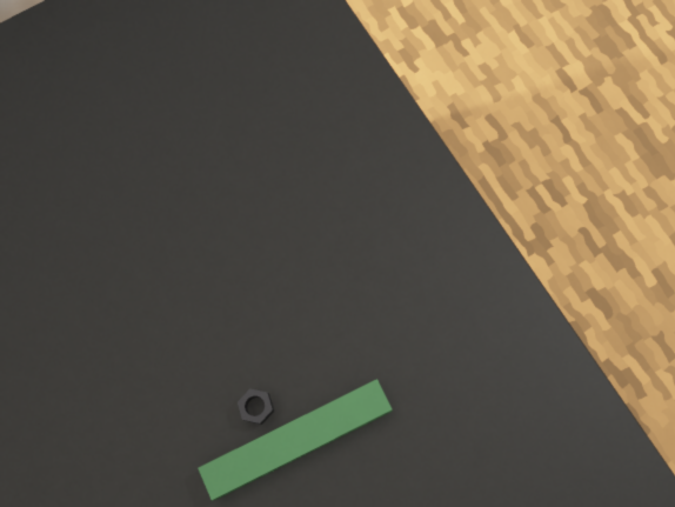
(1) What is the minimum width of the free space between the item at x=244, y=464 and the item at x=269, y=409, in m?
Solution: 0.010
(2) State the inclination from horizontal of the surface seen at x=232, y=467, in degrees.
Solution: 0
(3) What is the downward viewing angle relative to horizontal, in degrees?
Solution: 73
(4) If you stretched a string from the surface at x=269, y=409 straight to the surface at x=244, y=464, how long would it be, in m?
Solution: 0.047
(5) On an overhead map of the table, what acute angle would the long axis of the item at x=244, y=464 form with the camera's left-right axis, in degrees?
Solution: 26
